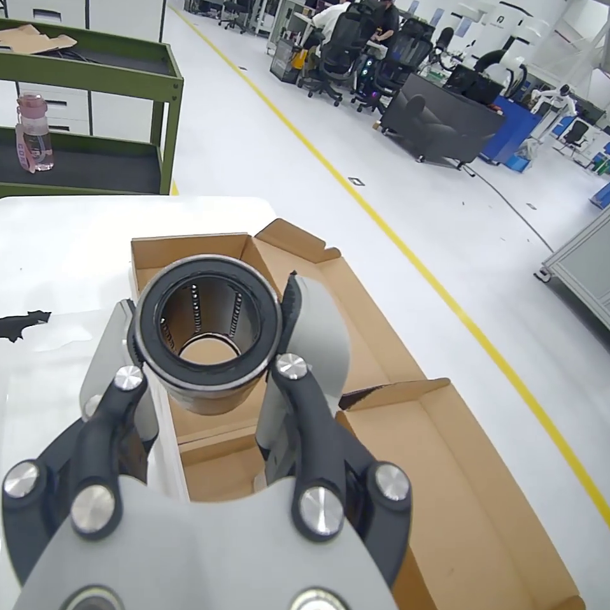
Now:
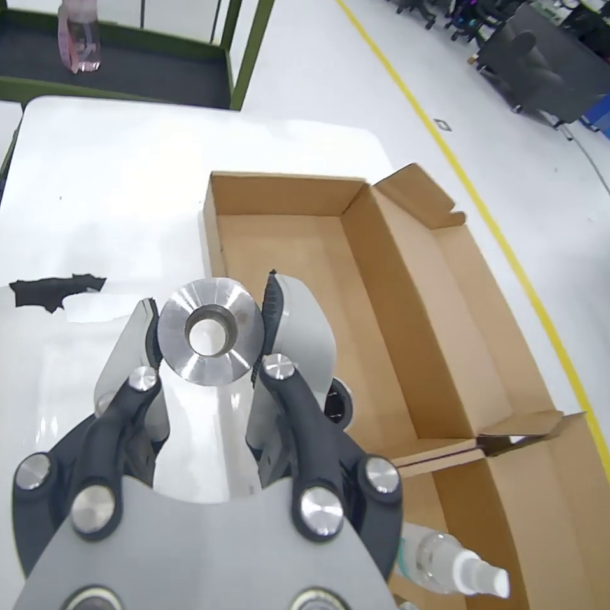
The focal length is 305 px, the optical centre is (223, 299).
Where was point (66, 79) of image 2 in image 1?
[25, 179]
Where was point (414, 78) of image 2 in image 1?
[328, 146]
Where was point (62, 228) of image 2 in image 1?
[22, 290]
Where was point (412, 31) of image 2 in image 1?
[324, 109]
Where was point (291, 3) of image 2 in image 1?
[219, 98]
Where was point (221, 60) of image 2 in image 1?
[153, 154]
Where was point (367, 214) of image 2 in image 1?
[253, 257]
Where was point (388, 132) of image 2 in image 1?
[310, 192]
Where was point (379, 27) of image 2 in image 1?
[295, 109]
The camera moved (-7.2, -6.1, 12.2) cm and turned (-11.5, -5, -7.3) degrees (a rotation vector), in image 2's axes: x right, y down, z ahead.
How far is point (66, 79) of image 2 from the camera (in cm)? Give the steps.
In image 1: (25, 179)
Lens distortion: too large to triangulate
Depth ≈ 72.1 cm
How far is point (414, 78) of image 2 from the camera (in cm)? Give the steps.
In image 1: (328, 146)
Lens distortion: too large to triangulate
Depth ≈ 206.3 cm
